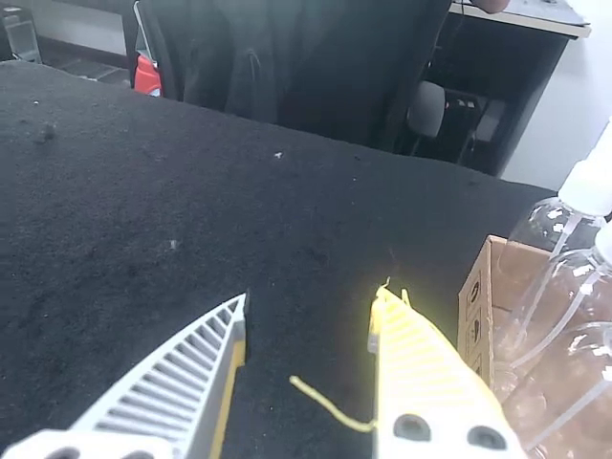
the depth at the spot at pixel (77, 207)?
~33.7 centimetres

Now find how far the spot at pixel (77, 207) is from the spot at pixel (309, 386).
~22.6 centimetres

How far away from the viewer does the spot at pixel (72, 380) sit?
~22.9 centimetres

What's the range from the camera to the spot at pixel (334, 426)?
~22.3 centimetres

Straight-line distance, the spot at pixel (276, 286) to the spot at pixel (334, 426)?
~9.9 centimetres

